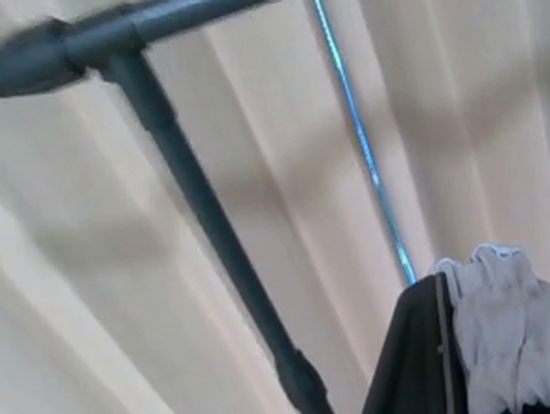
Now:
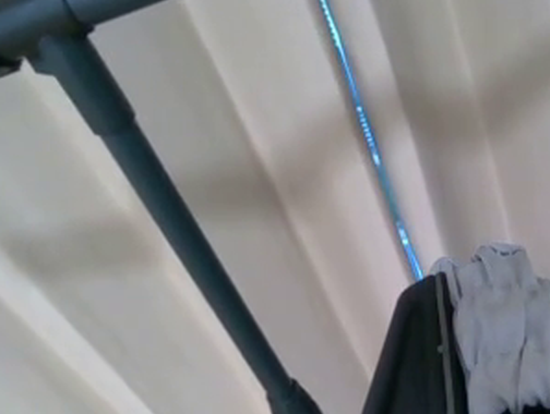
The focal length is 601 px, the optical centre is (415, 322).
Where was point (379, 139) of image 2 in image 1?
[374, 148]
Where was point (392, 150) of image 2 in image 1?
[385, 159]
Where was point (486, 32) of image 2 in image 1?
[468, 55]
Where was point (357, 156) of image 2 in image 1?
[354, 163]
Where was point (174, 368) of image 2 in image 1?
[183, 360]
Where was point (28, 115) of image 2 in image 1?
[62, 122]
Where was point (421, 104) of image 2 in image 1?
[412, 117]
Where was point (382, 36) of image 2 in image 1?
[378, 57]
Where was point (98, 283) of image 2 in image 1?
[118, 277]
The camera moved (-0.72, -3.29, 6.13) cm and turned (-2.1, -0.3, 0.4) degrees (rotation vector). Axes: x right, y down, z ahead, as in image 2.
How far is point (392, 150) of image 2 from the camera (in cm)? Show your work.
Same point in image 1: (385, 159)
Lens distortion: small
Corrected for the turn = (385, 159) rotated by (2.1, 0.3, -0.4) degrees = (387, 135)
Shift in y = 135 - 150 = -15 px
Pixels from centre = 135 - 322 = -187 px
Depth = (focal length * move down - pixels from centre * move ahead) / shift = (601 * (-3.29) - (-187) * 6.13) / (-15) = (-1977.29 - (-1146.31)) / (-15) = -830.98 / (-15) = 55.4 cm
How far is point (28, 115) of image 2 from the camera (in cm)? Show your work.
Same point in image 1: (62, 122)
Lens distortion: too large to triangulate
Depth by eye ≈ 49.1 cm
